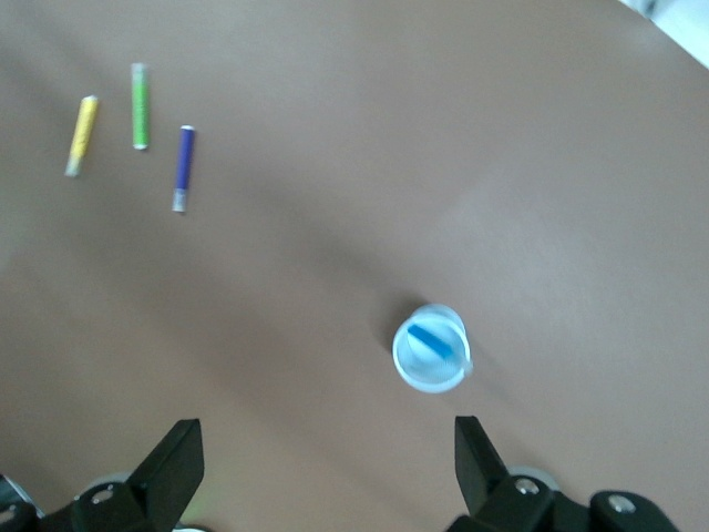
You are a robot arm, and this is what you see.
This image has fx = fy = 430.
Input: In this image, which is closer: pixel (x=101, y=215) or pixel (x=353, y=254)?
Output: pixel (x=353, y=254)
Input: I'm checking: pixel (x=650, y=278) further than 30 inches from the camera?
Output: no
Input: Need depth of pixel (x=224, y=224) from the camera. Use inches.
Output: 25.9 inches
